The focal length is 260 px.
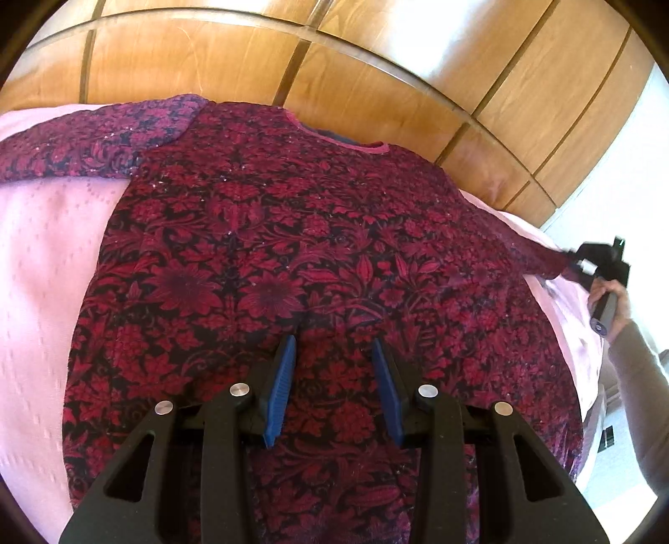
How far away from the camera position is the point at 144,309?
9.5 centimetres

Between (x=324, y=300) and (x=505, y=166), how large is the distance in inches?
28.28

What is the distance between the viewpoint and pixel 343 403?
0.105 meters

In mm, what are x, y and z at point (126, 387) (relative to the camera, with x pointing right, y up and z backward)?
(-85, -45, -71)

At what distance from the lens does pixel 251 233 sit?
0.474 ft

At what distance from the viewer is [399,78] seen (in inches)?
13.92

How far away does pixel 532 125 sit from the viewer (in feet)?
1.449

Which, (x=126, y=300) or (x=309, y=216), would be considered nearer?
(x=126, y=300)

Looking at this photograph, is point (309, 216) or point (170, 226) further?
point (309, 216)

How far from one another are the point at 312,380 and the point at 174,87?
0.469 meters

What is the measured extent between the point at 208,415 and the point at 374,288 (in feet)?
0.368

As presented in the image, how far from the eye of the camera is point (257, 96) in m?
0.332

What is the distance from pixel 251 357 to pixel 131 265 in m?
0.078

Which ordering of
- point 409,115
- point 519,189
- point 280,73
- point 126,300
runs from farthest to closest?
point 519,189 → point 409,115 → point 280,73 → point 126,300

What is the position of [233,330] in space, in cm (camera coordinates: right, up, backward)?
(-4.7, -2.4, -11.1)

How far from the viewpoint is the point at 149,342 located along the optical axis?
89mm

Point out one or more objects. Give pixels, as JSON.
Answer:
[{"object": "pink bedspread", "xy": [46, 268]}, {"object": "wooden panelling", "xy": [376, 55]}, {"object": "grey sleeve", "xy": [640, 385]}]

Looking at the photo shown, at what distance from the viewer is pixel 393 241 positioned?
0.183 metres
